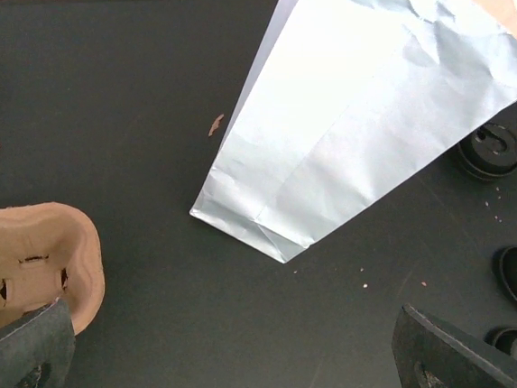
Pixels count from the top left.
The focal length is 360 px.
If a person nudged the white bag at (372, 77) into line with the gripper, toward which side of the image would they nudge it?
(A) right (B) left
(B)
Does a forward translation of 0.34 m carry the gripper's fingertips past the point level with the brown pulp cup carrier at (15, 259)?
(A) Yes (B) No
(A)
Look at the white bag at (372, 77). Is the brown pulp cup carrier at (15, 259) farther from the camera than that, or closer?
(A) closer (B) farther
(B)
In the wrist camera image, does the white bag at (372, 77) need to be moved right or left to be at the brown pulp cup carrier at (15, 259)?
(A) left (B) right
(A)
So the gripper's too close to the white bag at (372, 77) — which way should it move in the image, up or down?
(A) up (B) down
(B)
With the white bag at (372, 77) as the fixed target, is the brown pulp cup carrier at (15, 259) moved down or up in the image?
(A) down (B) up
(B)
